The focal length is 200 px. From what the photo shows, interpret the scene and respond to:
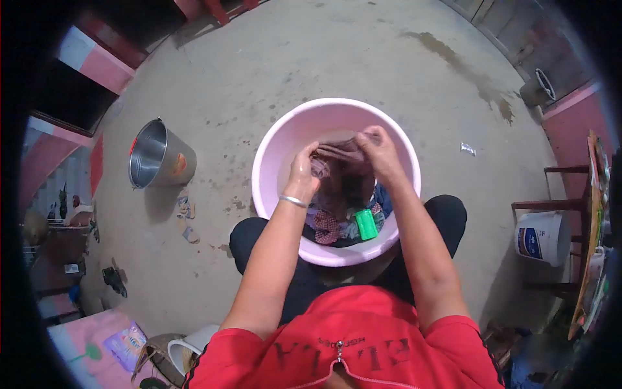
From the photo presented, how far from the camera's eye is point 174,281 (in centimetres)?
68.7

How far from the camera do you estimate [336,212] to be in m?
0.68

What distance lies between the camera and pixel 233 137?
870mm

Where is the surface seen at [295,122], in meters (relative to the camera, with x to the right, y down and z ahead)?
(-0.093, -0.270, 0.660)

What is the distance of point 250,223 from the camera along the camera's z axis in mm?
412

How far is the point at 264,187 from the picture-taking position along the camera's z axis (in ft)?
2.19

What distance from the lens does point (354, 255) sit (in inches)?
23.78

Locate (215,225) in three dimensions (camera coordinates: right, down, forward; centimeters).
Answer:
(-51.1, 12.3, 85.5)

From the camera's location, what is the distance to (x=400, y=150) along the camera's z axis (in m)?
0.62

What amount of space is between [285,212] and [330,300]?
221 mm

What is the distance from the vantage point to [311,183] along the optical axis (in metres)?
0.40

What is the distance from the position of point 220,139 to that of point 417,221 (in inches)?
36.75

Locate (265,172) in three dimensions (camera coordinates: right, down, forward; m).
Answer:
(-0.194, -0.094, 0.663)

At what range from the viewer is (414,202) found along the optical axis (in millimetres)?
332
